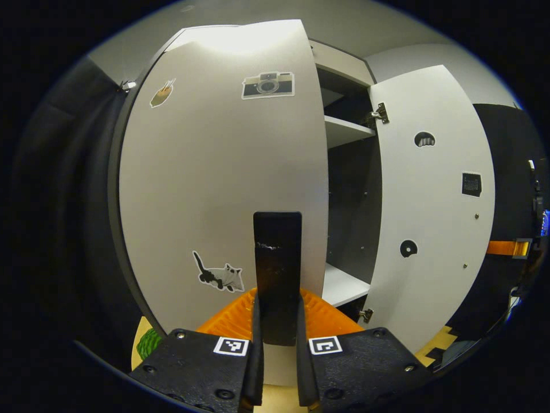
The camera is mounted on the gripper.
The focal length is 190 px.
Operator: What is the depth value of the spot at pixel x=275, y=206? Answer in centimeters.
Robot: approximately 14 cm
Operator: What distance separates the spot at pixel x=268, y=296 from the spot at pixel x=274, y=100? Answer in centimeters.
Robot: approximately 18 cm
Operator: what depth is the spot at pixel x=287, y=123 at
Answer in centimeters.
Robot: approximately 14 cm
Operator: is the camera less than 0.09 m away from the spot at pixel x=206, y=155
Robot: no
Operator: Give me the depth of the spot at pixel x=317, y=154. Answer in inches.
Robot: approximately 5 in
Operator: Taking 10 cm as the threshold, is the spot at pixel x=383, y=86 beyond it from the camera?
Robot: yes
